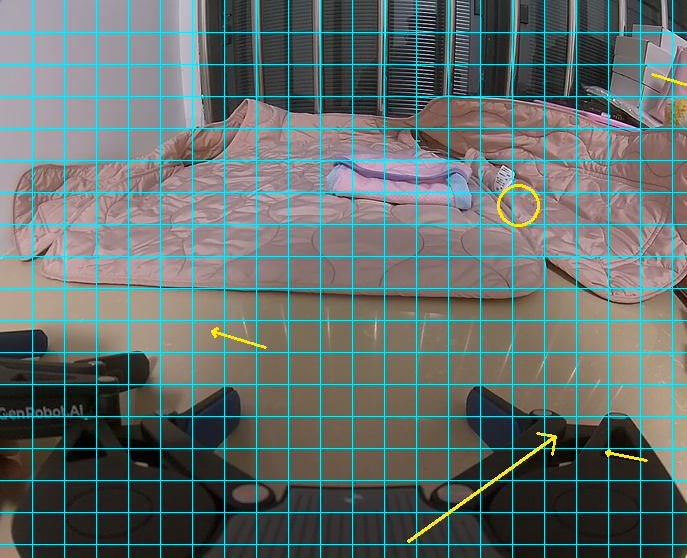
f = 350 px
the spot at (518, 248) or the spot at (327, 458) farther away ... the spot at (518, 248)
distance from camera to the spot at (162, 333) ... 0.198 m
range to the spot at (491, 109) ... 0.446 m
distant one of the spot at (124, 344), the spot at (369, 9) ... the spot at (369, 9)
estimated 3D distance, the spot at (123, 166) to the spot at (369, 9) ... 0.601 m
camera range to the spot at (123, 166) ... 0.561 m
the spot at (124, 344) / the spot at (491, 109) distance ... 0.531 m
